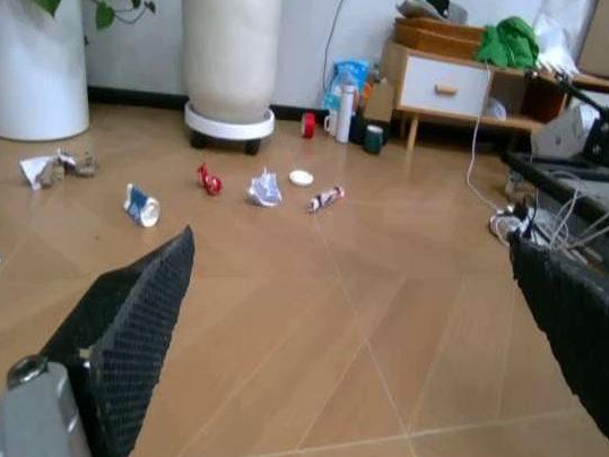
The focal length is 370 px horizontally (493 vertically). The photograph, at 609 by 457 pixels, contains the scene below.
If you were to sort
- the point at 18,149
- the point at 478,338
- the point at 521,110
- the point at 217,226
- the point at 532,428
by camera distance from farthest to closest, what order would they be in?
the point at 521,110 → the point at 18,149 → the point at 217,226 → the point at 478,338 → the point at 532,428

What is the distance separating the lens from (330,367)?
74.4 centimetres

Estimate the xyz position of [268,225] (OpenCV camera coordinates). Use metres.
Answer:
(-0.112, -0.007, 1.143)

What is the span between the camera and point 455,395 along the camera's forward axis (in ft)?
2.395

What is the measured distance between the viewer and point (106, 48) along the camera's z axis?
5.817 ft

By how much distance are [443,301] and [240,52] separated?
995mm

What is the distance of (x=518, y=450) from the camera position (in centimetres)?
64.9

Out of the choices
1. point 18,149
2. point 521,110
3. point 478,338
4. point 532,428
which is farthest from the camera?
point 521,110

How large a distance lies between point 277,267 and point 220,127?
26.92 inches

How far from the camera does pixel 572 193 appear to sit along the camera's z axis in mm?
1299

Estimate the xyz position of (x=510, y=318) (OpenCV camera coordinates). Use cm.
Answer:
(55.1, 18.0, 94.8)

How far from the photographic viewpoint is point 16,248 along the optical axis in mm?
892

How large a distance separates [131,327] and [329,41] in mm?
2043

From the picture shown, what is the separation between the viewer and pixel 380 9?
6.440 feet

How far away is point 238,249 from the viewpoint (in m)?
1.019

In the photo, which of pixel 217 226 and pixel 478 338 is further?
pixel 217 226

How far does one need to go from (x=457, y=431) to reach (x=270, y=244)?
60.7 centimetres

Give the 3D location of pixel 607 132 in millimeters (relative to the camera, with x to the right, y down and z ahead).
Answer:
(1378, -325, 1604)

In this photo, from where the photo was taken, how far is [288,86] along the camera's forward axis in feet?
6.554

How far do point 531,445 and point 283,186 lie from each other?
98.0 centimetres

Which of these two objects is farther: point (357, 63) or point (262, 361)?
point (357, 63)

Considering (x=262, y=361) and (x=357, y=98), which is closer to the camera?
(x=262, y=361)

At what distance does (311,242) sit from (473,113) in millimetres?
1295
